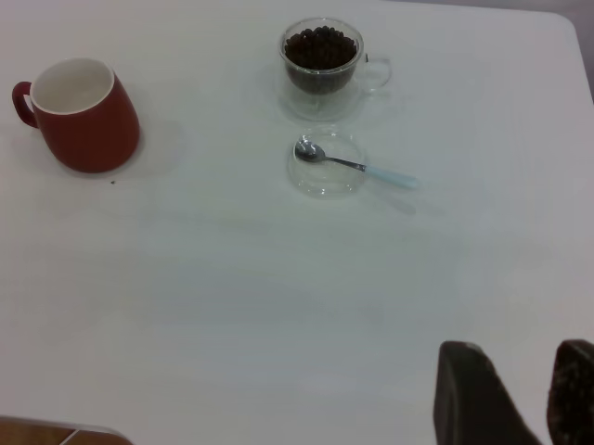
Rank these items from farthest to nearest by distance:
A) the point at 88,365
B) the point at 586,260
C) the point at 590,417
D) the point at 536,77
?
the point at 536,77 → the point at 586,260 → the point at 88,365 → the point at 590,417

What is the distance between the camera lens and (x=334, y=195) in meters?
0.572

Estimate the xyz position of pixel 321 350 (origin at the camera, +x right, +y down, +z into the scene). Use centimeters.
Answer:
(2.5, 10.6, 48.3)

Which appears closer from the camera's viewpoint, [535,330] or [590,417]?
[590,417]

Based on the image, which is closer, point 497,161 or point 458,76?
point 497,161

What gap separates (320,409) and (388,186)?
23.6 centimetres

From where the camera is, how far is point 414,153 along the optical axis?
59.9 centimetres

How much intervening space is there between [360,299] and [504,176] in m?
0.208

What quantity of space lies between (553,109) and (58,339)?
0.558 meters

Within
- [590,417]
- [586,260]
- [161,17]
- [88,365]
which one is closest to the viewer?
[590,417]

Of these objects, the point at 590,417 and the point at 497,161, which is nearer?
the point at 590,417

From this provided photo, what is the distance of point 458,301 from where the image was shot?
19.94 inches

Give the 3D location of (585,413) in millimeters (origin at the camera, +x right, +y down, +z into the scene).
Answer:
(59, 38, 114)

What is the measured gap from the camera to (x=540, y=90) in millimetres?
646

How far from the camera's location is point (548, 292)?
0.510m

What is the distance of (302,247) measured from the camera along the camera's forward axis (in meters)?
0.538

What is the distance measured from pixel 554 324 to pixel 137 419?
35.9 centimetres

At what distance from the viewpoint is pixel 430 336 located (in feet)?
1.604

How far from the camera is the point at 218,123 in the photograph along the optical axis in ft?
2.048

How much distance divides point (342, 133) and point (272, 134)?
7.7 cm

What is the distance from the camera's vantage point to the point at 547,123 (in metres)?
0.619

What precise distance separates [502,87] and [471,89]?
3.5 cm

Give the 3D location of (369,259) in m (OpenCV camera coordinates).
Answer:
(0.073, 0.030, 0.531)
